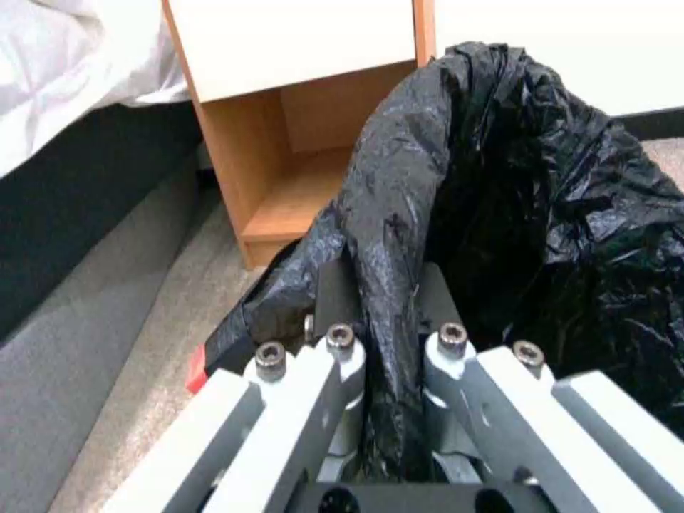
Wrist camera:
The distance from the camera to the spot at (259, 117) is 30.7 inches.
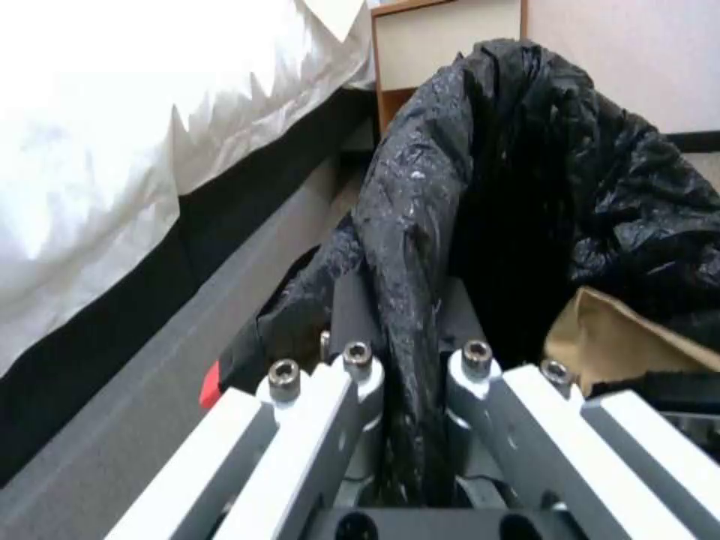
The distance from the camera to the spot at (648, 185) is 6.9 inches.
